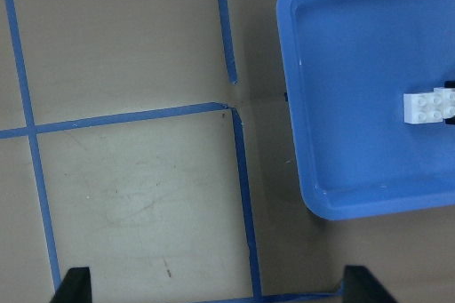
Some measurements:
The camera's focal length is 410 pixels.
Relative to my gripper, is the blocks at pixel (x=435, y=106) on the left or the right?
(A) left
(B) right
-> B
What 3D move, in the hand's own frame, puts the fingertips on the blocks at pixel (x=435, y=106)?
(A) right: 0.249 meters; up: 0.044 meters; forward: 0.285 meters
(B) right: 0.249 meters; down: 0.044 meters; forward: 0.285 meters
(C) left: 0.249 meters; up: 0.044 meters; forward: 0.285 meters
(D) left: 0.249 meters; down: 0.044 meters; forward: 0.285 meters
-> A
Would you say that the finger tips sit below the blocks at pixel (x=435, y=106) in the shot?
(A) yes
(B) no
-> A
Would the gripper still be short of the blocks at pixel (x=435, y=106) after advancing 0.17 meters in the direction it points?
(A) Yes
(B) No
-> A
